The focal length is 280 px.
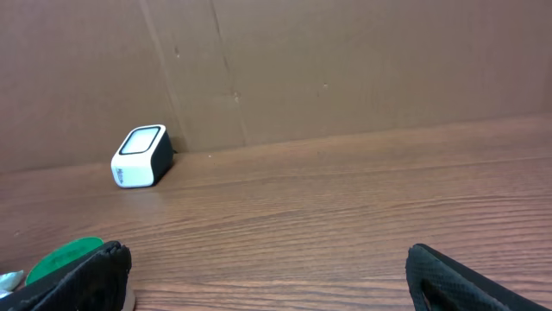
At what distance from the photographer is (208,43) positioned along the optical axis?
57.0 centimetres

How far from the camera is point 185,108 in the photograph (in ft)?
2.104

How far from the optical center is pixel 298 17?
52.9 centimetres

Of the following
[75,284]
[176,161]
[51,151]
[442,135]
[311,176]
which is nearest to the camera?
[75,284]

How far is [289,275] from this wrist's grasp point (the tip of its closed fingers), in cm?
23.7

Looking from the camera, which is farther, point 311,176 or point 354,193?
point 311,176

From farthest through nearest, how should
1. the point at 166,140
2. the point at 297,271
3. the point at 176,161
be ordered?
the point at 176,161, the point at 166,140, the point at 297,271

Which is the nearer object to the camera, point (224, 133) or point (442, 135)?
point (442, 135)

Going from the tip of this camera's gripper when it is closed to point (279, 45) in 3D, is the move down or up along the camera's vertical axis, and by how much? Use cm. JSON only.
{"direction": "up", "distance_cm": 25.1}

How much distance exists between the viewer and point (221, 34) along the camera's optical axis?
559 mm

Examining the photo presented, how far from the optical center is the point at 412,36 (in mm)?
518

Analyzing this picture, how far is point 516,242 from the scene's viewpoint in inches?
11.64

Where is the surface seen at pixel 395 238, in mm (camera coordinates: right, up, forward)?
(145, -99, 330)

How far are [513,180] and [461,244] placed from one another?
0.162 metres

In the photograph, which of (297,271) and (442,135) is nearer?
(297,271)

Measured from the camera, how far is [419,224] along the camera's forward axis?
0.342 m

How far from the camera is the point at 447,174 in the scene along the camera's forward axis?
1.385 ft

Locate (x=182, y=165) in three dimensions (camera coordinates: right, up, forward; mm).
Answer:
(-202, -24, 620)

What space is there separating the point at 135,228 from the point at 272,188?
226mm

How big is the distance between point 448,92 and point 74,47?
802 millimetres

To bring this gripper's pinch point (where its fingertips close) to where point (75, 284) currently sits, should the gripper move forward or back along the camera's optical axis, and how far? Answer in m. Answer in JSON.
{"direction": "back", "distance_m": 0.027}

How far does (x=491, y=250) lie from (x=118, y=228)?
0.502m

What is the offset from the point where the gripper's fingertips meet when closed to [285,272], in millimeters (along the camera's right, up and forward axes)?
(14, -97, 218)

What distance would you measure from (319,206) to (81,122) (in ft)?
2.120

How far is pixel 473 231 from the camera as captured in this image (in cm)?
31.7

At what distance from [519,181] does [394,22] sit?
330 mm

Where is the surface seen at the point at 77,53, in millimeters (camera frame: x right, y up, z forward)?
(-439, 226, 619)
